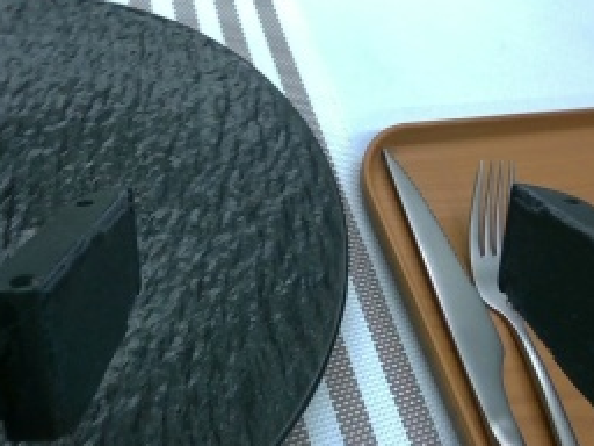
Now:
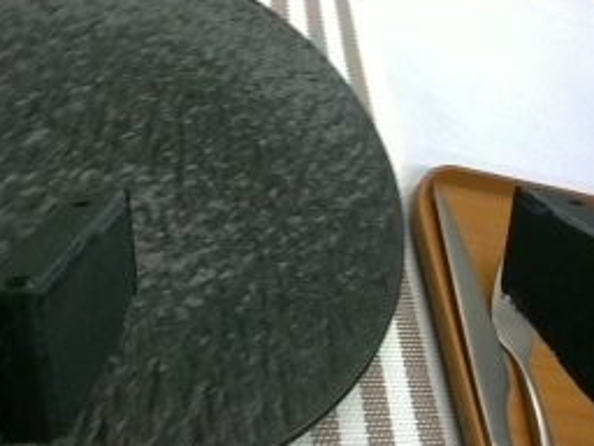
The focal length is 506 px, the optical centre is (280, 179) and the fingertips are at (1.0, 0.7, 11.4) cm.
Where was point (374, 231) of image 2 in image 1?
[311, 227]
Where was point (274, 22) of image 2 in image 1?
[167, 27]
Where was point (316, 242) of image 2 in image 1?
[249, 257]
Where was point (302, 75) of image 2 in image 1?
[209, 75]
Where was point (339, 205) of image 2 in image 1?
[270, 208]
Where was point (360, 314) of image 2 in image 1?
[305, 324]
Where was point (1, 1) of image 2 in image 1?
out of view
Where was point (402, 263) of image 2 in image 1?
[348, 251]
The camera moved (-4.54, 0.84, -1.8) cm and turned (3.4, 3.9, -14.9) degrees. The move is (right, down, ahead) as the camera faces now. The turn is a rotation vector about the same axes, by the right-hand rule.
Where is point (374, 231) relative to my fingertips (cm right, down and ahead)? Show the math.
Same point in image 1: (311, 227)
Lens distortion: small
With the camera's turn undone = (311, 227) rotated by (-3.4, -3.9, 14.9) degrees = (260, 259)
Disparity in x = 260 - 374 = -114 px
Pixels from centre = 260 - 280 = -20 px
Depth = (focal length · move right - pixels from centre · move ahead) / disparity = (506 · (-4.54) - (-20) · (-1.8)) / (-114) = (-2297.24 - 36) / (-114) = -2333.24 / (-114) = 20.5 cm
Right of the camera = (x - centre x) · depth / focal length = (374 - 280) · 20.5 / 506 = 3.8 cm
Down from the camera = (y - centre y) · depth / focal length = (231 - 179) · 20.5 / 506 = 2.1 cm
From the fingertips = (right, down, depth) - fingertips = (3.8, 2.1, 20.5) - (1.0, 0.7, 11.4) = (2.8, 1.4, 9.1) cm
Between the fingers? no
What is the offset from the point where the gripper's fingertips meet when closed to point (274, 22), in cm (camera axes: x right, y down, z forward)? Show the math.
Same point in image 1: (167, 27)
Lens distortion: small
With the camera's turn undone = (167, 27) rotated by (-3.4, -3.9, 14.9) degrees = (172, 29)
Disparity in x = 172 - 274 = -102 px
Pixels from centre = 172 - 280 = -108 px
Depth = (focal length · move right - pixels from centre · move ahead) / disparity = (506 · (-4.54) - (-108) · (-1.8)) / (-102) = (-2297.24 - 194.4) / (-102) = -2491.64 / (-102) = 24.4 cm
Right of the camera = (x - centre x) · depth / focal length = (274 - 280) · 24.4 / 506 = -0.3 cm
Down from the camera = (y - centre y) · depth / focal length = (22 - 179) · 24.4 / 506 = -7.6 cm
From the fingertips = (right, down, depth) - fingertips = (-0.3, -7.6, 24.4) - (1.0, 0.7, 11.4) = (-1.3, -8.3, 13.0) cm
Between the fingers? no
